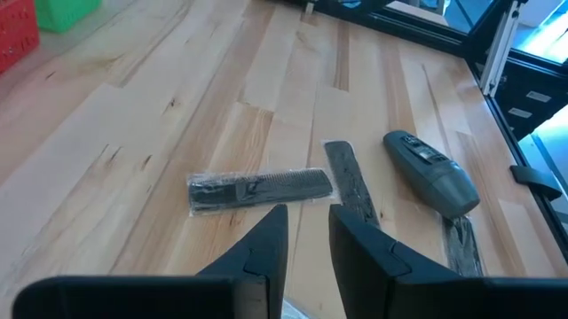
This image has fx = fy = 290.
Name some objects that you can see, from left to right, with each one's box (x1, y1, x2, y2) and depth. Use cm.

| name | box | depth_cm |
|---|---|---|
| black comb | [188, 168, 333, 211] | 24.1 |
| dark gray handheld device | [383, 130, 480, 219] | 26.0 |

